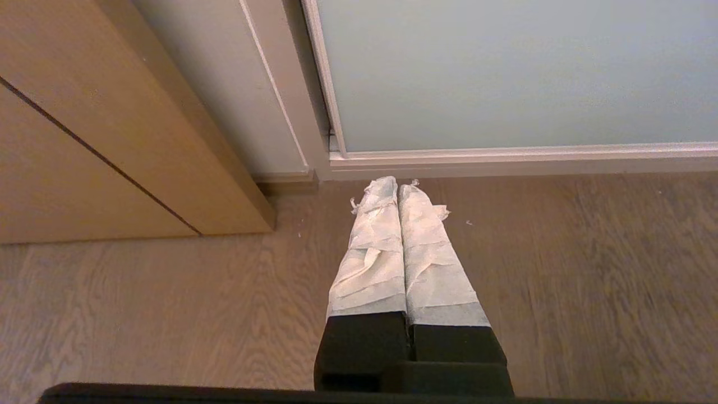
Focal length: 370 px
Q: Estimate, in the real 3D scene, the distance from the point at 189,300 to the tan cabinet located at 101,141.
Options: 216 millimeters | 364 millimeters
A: 364 millimeters
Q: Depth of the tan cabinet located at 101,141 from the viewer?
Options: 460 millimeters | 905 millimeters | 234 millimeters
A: 460 millimeters
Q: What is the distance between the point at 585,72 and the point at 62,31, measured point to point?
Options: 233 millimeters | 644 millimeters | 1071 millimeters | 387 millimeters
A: 644 millimeters
